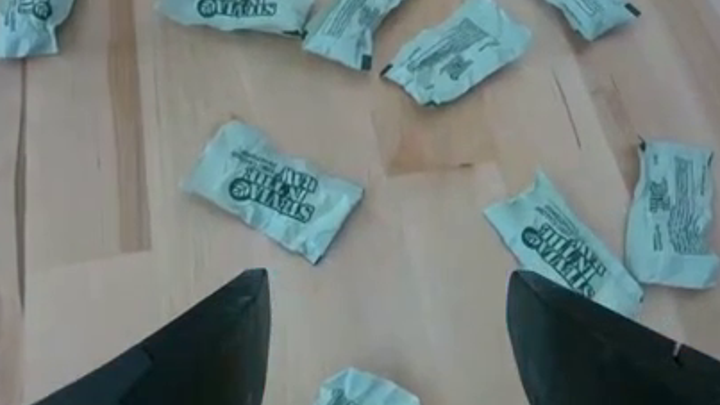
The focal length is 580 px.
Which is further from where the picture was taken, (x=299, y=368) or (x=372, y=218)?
(x=372, y=218)

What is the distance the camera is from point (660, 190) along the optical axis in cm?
21.9

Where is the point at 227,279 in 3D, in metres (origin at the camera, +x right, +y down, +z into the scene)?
(-0.046, 0.026, 0.199)

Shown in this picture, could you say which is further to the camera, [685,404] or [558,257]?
[558,257]

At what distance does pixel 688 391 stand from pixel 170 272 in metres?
0.168

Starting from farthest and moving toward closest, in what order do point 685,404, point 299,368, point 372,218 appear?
point 372,218, point 299,368, point 685,404

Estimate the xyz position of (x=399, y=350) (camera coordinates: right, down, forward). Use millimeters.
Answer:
(13, 49, 194)

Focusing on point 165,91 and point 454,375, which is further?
point 165,91

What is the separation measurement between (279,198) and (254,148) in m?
0.022

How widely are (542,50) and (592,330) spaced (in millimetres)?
187

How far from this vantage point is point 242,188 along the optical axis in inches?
8.13

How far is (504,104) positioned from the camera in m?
0.232

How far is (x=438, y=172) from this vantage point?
0.219 m

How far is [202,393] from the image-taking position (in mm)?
68

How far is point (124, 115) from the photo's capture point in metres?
0.218

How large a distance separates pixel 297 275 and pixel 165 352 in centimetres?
13.0

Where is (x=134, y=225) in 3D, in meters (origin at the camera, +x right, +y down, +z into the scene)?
(-0.080, 0.008, 0.203)

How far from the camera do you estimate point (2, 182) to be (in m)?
0.205

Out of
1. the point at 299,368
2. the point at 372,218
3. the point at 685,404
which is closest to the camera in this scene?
the point at 685,404

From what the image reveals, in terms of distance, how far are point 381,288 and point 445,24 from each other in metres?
0.115

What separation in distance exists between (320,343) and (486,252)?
6.7 cm

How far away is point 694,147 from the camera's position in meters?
0.230

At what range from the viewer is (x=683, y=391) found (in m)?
0.064
